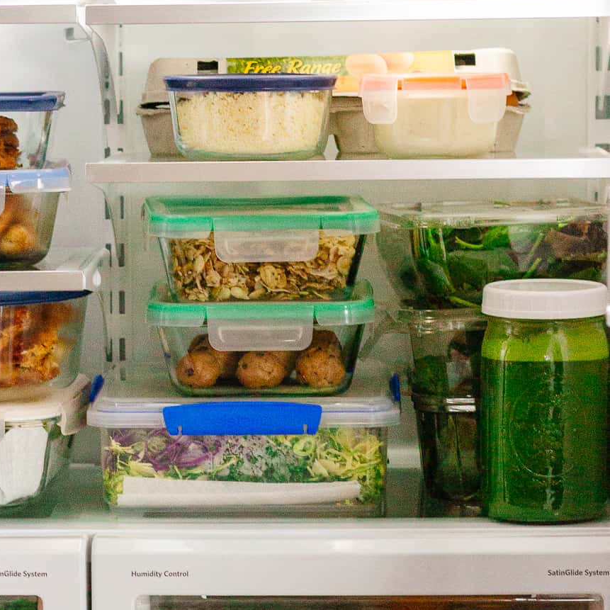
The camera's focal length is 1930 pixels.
Pixel (497, 236) — depth? (in metres) Tell me briefly.
About 1.40 metres from the camera.
Depth estimate for the clear plastic lid @ (235, 413), please. (in metres) Tell me briefly.
Somewhere near 1.37 metres.
Check whether the distance from the camera to the container of leafy greens @ (244, 450) is below 3 metres. True or false?
True.
Guess how far pixel (25, 220) is from the lens. (in metres) Tell me briefly.
I'd say 1.39 metres.
What is the distance between the camera and pixel (285, 426)? (in metres) Tell me briefly.
I'd say 1.37 metres.
What is the depth value of pixel (565, 540)? (in metres) Tell me briefly.
Looks like 1.32 metres.
How far from the container of leafy greens @ (244, 450) is the clear plastic lid @ (235, 413)? (in metres) Tell me briefly.
About 0.03 metres apart.
